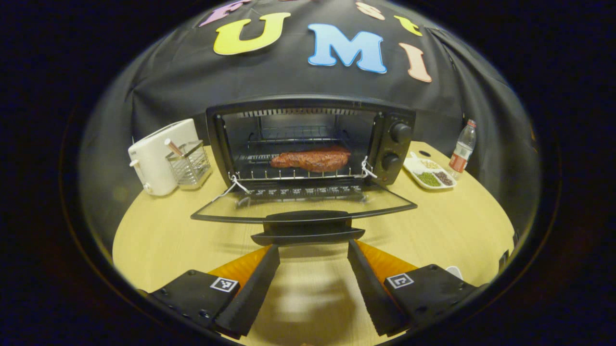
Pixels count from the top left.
Prompt: Tell me the distance from the viewpoint to the point at (214, 105). Answer in a sentence.
Response: The z-distance from the camera to the point at (214, 105) is 18.4 centimeters.

Prompt: Quick check: how far is the point at (336, 85) from the point at (191, 137)? Answer in a sentence.
Response: Measured point to point, the point at (336, 85) and the point at (191, 137) are 58.0 centimeters apart.

Prompt: Depth-wise, which is further back, the point at (336, 85) or the point at (336, 274)? Answer in a sentence.
Response: Comparing the point at (336, 85) with the point at (336, 274), the object at greater depth is the point at (336, 85).

Prompt: Checking: how far is the point at (404, 122) from my camera right now? Answer in a sentence.
Response: The z-distance from the camera to the point at (404, 122) is 21.5 centimeters.

Prompt: When you look at this picture and think about how far things are from the camera, which would you say is nearer, the point at (352, 209) or the point at (226, 85)? Answer in a sentence.
Response: Comparing the point at (352, 209) and the point at (226, 85), the smaller distance from the camera belongs to the point at (352, 209).

Prompt: Quick check: how far is the point at (336, 274) from the point at (404, 122)? Answer in a sentence.
Response: Between the point at (336, 274) and the point at (404, 122), the distance is 29.2 centimeters.

Prompt: Given 16 centimeters, is the point at (191, 137) nearer the camera than that? Write 1 for yes and 0 for no.
Response: 0

